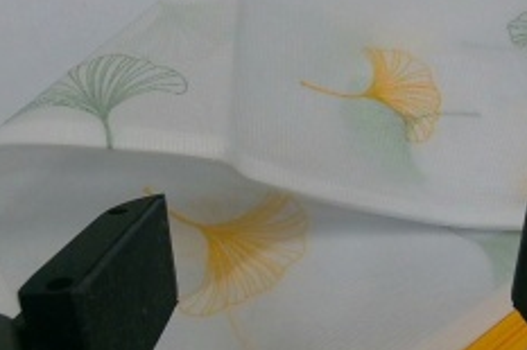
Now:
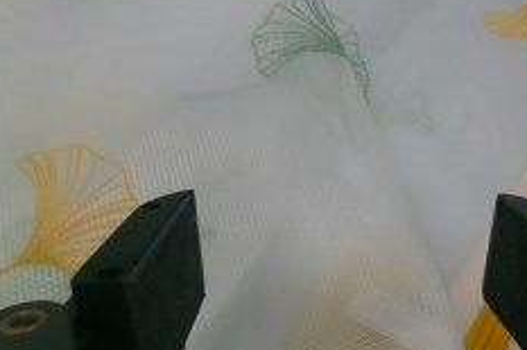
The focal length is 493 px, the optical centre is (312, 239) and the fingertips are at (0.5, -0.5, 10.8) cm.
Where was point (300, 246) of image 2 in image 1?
out of view
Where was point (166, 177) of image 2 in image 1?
[454, 80]
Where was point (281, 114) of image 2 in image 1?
out of view
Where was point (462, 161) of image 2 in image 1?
out of view
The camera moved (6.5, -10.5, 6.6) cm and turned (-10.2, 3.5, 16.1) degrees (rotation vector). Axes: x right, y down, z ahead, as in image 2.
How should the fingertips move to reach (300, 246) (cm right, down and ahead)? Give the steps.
Match in image 1: out of view, so can't triangulate
Estimated depth ≈ 13.3 cm
Right of the camera = (x − centre x) × depth ÷ focal length = (300 − 312) × 13.3 ÷ 493 = -0.3 cm
Down from the camera = (y − centre y) × depth ÷ focal length = (246 − 239) × 13.3 ÷ 493 = 0.2 cm
From the fingertips = (right, down, depth) − fingertips = (-0.3, 0.2, 13.3) − (0.5, -0.5, 10.8) = (-0.8, 0.7, 2.5) cm
Would the fingertips close on that exact spot? no
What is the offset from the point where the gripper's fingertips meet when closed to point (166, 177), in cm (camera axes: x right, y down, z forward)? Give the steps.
Match in image 1: (454, 80)
Lens distortion: small
Corrected for the turn = (454, 80) rotated by (10.2, -3.5, -16.1) degrees = (367, -52)
Parallax in y = -52 − 177 = -229 px
Pixels from centre = -52 − 239 = -291 px
Depth = (focal length × move down − pixels from centre × move ahead) ÷ parallax = (493 × (-10.5) − (-291) × 6.6) ÷ (-229) = (-5176.5 − (-1920.6)) ÷ (-229) = -3255.9 ÷ (-229) = 14.2 cm
Right of the camera = (x − centre x) × depth ÷ focal length = (166 − 312) × 14.2 ÷ 493 = -4.2 cm
Down from the camera = (y − centre y) × depth ÷ focal length = (177 − 239) × 14.2 ÷ 493 = -1.8 cm
From the fingertips = (right, down, depth) − fingertips = (-4.2, -1.8, 14.2) − (0.5, -0.5, 10.8) = (-4.7, -1.3, 3.4) cm
Would the fingertips close on that exact spot? no
